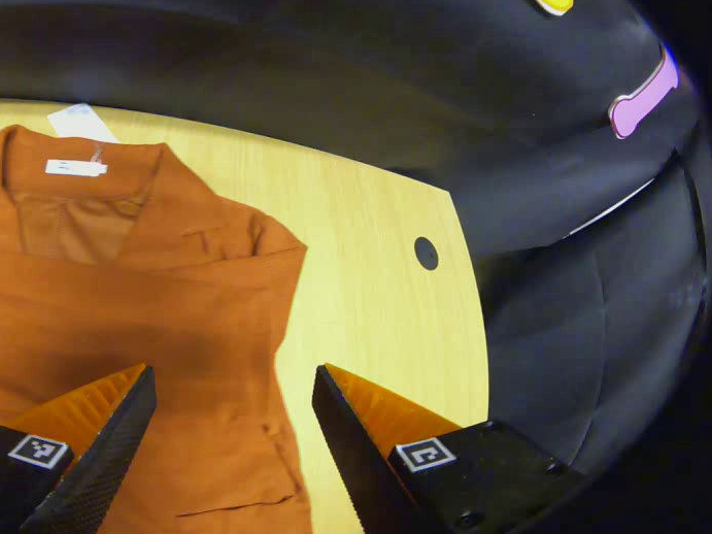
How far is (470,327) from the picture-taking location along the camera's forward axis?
1.464ft

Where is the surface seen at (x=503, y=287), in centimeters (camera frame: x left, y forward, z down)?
(-33.9, 69.5, 5.5)

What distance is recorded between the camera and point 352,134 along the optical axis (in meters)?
0.332

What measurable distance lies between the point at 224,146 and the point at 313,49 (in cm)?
16.2

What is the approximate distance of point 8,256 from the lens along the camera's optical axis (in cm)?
12.8

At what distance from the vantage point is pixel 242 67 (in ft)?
0.641

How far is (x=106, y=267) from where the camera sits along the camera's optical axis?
0.177 metres

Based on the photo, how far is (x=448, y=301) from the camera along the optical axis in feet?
1.410

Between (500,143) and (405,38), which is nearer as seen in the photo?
(405,38)

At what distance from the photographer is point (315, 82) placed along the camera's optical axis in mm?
230

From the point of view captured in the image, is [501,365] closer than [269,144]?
No

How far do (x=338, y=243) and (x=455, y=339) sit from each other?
0.711ft

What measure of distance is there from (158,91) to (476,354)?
513 millimetres

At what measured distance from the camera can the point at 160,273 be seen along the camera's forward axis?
203 millimetres

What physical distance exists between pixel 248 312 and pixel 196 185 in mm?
131

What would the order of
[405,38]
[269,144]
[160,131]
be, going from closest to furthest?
1. [405,38]
2. [160,131]
3. [269,144]

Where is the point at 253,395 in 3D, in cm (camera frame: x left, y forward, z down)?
(6.8, 22.0, 10.9)

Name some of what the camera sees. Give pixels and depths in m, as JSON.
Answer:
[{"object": "paper tag", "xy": [80, 122], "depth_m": 0.195}, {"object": "pale wooden table", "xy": [381, 318], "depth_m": 0.341}, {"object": "garment", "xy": [71, 318], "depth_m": 0.150}]
